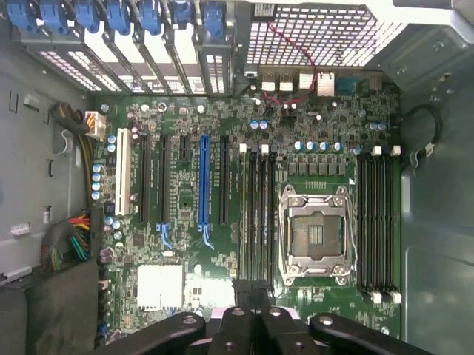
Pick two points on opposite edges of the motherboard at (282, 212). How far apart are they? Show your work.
Real size ≈ 30.5 cm
Edge pixels: (105, 214), (399, 211)
Apparent size = √((399 - 105)² + (214 - 211)²) = 294 px
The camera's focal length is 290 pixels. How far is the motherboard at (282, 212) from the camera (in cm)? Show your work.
Distance from the camera = focal length · real size / apparent size = 290 · 30.5 / 294 = 30.1 cm
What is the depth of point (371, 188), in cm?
30.3
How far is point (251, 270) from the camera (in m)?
0.298
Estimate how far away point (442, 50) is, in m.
0.198
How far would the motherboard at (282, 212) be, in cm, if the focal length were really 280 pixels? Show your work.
Distance from the camera = focal length · real size / apparent size = 280 · 30.5 / 294 = 29.0 cm
